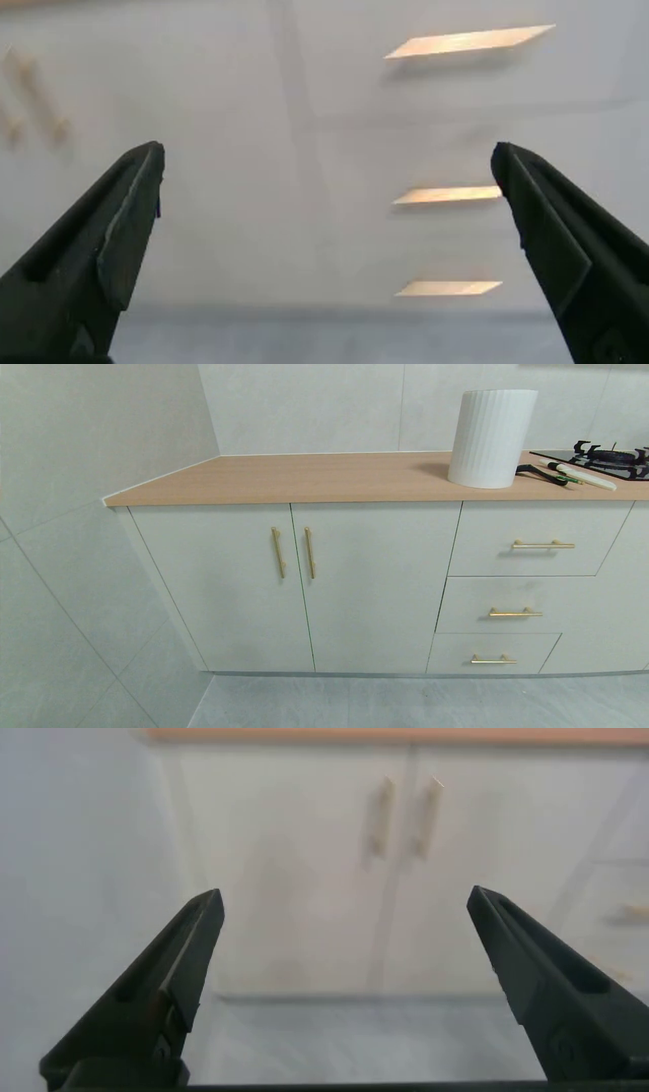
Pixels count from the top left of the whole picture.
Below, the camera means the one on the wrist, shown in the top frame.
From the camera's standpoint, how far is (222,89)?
22.80 inches

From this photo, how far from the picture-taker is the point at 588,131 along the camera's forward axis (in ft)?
1.960

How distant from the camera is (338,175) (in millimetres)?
667

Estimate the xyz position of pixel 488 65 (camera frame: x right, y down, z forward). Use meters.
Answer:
(0.201, -0.144, 0.543)

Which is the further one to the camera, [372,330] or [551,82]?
[372,330]

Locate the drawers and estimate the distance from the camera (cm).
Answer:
(475, 112), 58.5 cm

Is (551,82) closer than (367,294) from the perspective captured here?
Yes

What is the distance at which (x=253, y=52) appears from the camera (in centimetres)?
54.1

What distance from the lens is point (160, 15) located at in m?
0.514

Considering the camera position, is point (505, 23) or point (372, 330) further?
point (372, 330)

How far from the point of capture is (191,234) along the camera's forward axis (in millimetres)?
779

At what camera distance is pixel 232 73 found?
1.844ft

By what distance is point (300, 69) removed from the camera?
0.555 metres

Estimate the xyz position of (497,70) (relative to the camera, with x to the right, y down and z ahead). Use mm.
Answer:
(214, -138, 547)

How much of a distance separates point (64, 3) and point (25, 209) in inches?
16.99

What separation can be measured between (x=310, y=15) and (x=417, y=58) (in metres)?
0.141

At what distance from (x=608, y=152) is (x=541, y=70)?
0.563 ft

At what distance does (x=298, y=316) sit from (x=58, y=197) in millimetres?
556
